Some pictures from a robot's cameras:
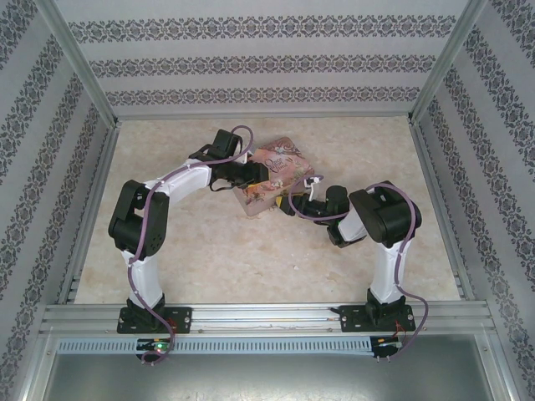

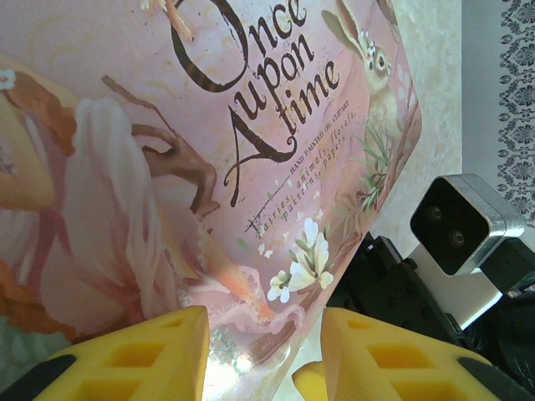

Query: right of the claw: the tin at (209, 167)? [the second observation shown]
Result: no
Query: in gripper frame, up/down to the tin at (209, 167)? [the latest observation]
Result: up 4.0 centimeters
